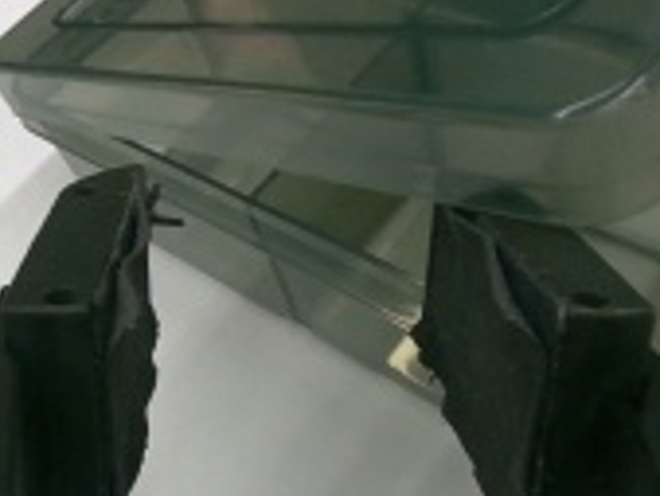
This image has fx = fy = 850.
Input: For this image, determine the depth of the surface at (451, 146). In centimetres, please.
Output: Estimated at 9.4 cm.
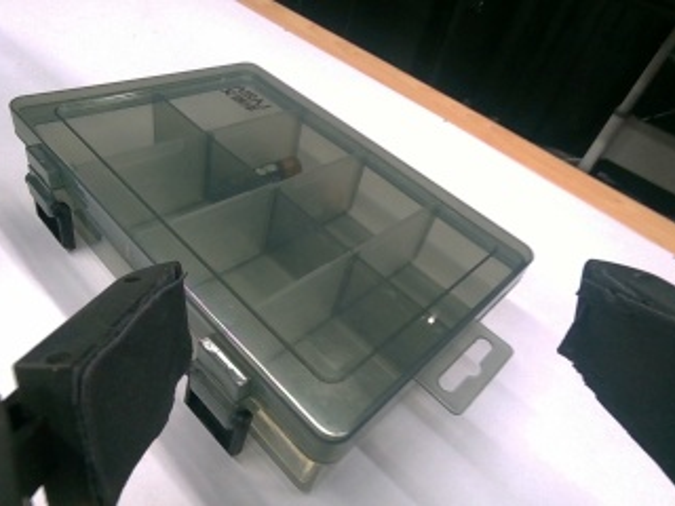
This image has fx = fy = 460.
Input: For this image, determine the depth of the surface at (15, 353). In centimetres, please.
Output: Estimated at 16.6 cm.
